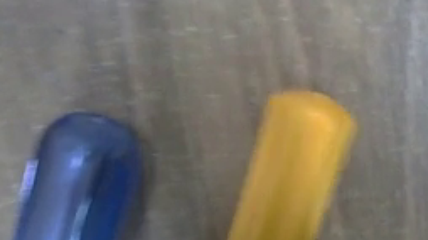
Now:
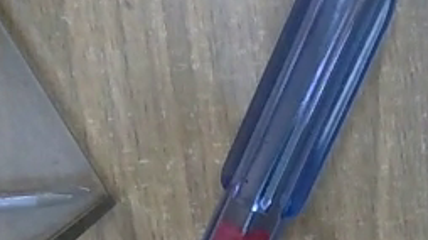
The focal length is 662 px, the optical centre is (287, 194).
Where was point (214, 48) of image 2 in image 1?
out of view
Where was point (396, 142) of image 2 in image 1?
out of view
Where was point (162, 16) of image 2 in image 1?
out of view
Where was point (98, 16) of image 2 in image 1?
out of view
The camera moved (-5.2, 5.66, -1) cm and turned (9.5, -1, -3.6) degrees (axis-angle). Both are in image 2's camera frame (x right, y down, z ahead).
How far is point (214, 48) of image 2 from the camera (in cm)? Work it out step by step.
Match in image 1: out of view, so can't triangulate
Estimated depth: about 15.6 cm
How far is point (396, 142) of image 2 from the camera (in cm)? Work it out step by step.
Match in image 1: out of view, so can't triangulate
Estimated depth: about 15.9 cm
